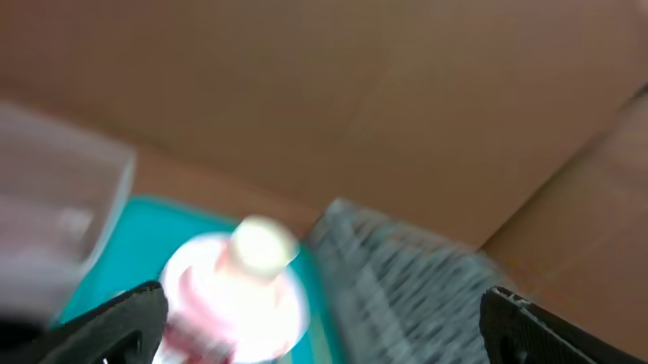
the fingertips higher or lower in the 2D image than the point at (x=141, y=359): higher
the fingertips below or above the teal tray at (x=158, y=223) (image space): below
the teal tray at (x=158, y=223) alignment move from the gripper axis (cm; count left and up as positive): 23.3, -18.0
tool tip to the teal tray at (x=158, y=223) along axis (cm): 31.4
